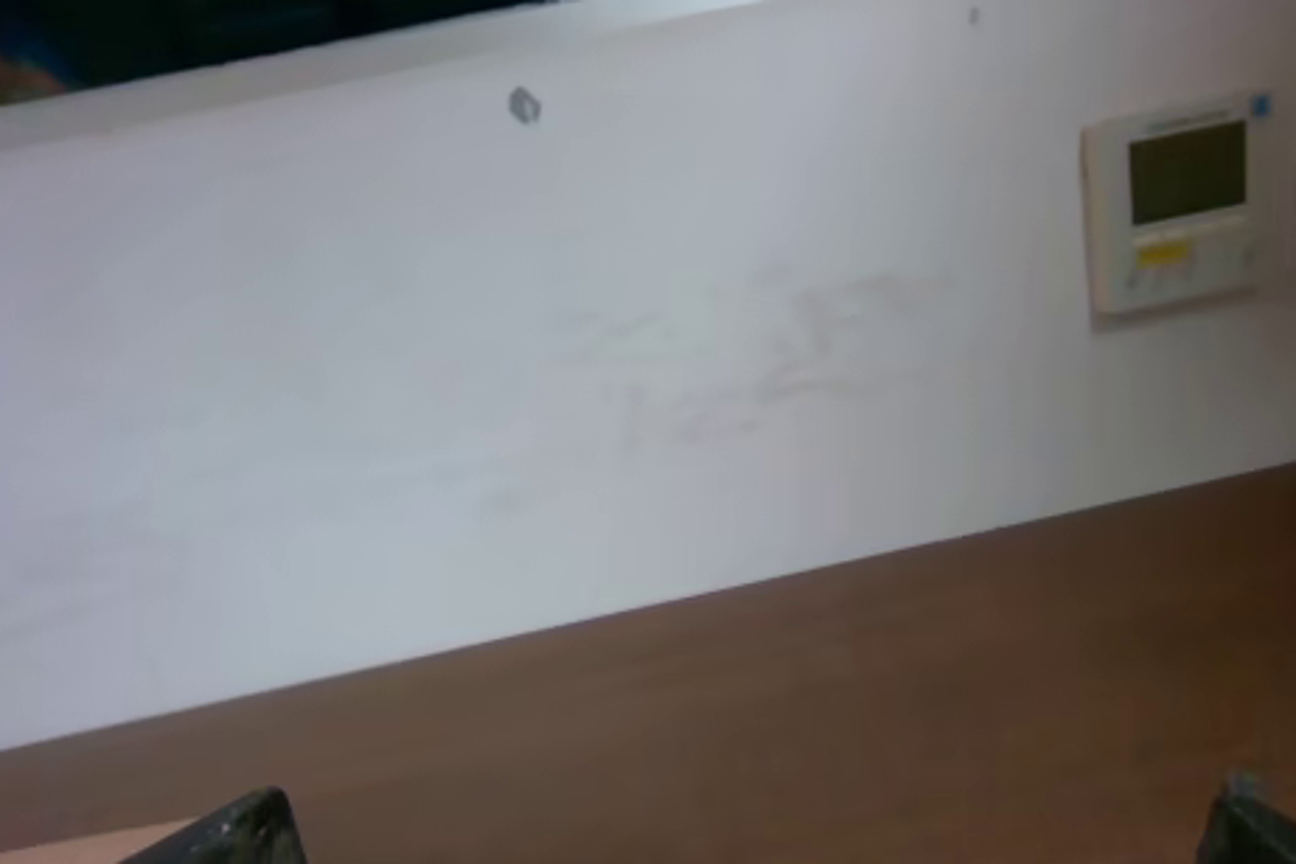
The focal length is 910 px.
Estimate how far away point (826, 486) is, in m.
0.650
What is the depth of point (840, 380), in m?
0.627
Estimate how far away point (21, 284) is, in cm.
53.9
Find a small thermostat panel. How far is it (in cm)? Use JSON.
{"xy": [1179, 206], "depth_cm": 61.9}
